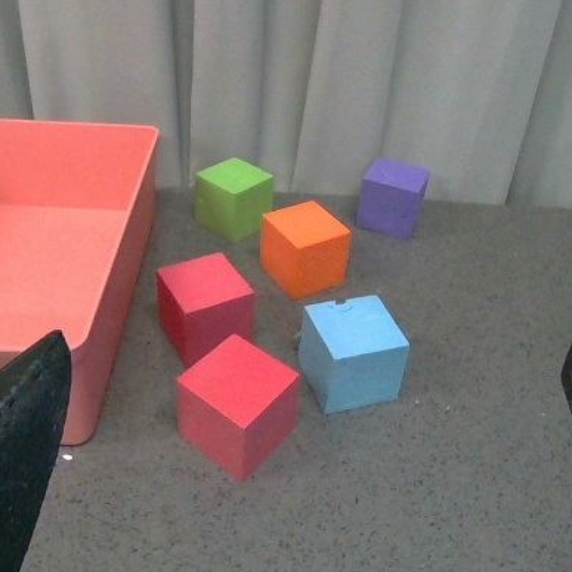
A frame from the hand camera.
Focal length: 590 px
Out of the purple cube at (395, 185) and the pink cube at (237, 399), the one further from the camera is the purple cube.
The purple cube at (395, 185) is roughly 0.07 meters across.
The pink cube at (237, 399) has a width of 0.08 meters.
